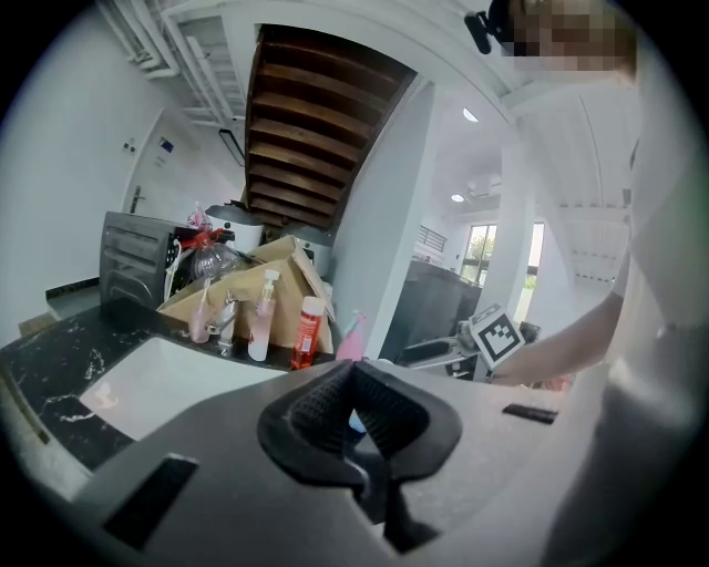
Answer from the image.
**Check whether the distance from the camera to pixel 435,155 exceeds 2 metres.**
Nope.

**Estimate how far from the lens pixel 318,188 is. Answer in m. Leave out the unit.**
1.99

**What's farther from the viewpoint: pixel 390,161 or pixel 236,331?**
pixel 390,161

